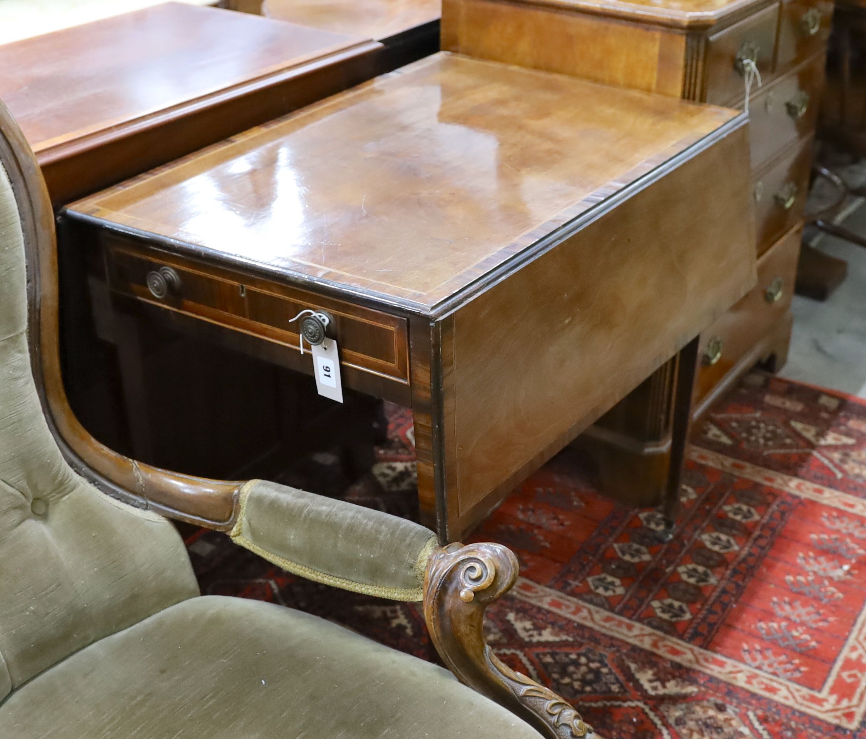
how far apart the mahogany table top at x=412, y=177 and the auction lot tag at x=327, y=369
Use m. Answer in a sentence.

The 3D distance between the mahogany table top at x=412, y=177 and the auction lot tag at x=327, y=369 comes to 0.35 m.

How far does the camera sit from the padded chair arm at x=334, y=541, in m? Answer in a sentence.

The camera is separated from the padded chair arm at x=334, y=541 by 1.86 m.

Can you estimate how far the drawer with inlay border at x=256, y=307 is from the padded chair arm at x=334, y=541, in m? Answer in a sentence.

The distance separating the padded chair arm at x=334, y=541 and the drawer with inlay border at x=256, y=307 is roughly 0.33 m.

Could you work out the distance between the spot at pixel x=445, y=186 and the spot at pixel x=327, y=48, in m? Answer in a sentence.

distance from the spot at pixel x=445, y=186 to the spot at pixel x=327, y=48 is roughly 0.48 m

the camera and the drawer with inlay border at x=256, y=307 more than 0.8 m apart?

Yes.

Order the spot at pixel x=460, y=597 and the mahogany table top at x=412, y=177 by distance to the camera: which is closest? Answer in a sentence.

Of the spot at pixel x=460, y=597 and the mahogany table top at x=412, y=177, the camera is closer to the spot at pixel x=460, y=597.

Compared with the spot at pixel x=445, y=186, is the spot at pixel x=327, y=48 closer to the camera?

No.

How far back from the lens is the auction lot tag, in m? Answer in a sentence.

The auction lot tag appears at a camera distance of 1.97 m.

